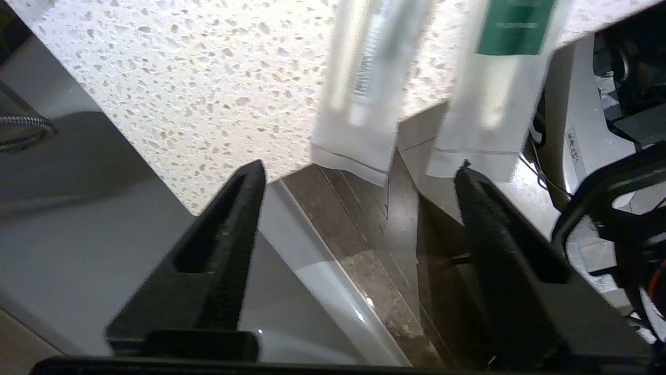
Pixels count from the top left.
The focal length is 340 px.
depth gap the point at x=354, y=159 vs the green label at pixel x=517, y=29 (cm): 4
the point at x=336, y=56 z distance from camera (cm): 15
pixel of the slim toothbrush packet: x=364, y=78
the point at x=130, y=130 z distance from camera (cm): 19
